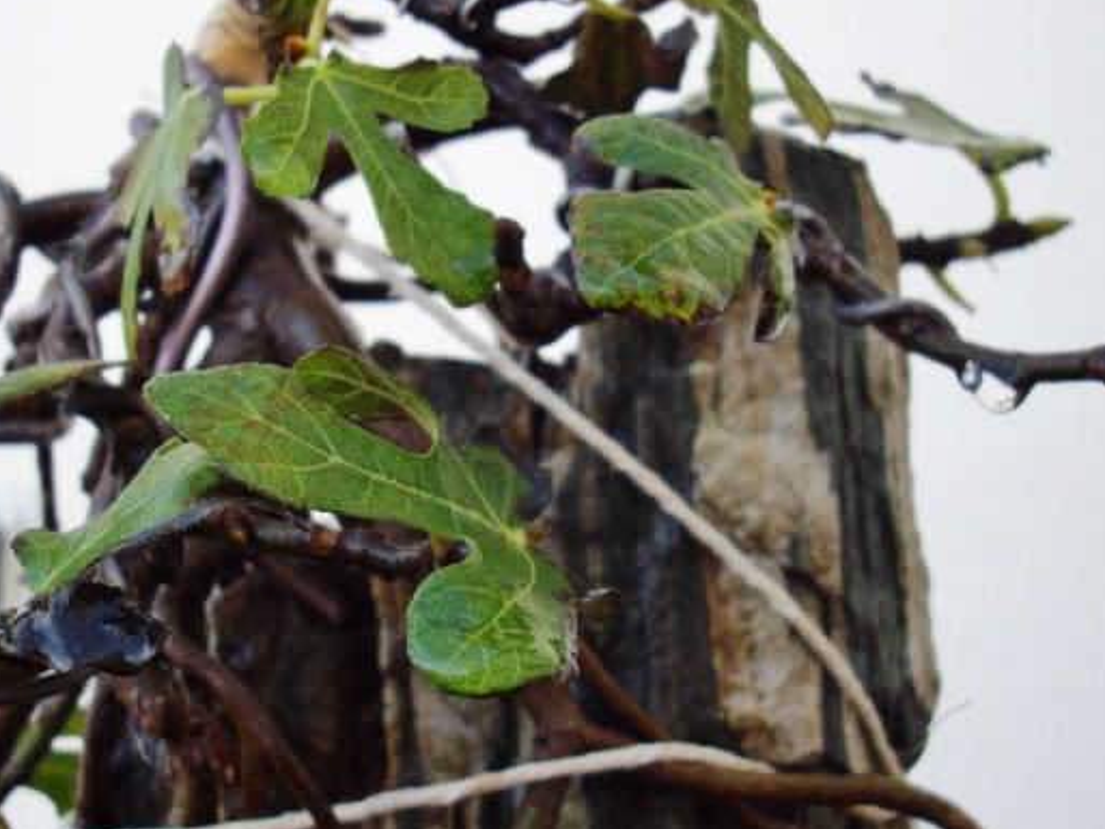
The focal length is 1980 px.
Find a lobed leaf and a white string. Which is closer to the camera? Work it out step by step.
Lobed leaf: at (406, 487), depth ≈ 30.6 cm
White string: at (408, 799), depth ≈ 36.0 cm
Depths: 30.6 < 36.0
Closer to the camera: lobed leaf
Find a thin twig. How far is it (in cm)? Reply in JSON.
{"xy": [1022, 364], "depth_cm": 33.3}
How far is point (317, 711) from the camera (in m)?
0.401
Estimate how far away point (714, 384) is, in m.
0.400
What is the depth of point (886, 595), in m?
0.408
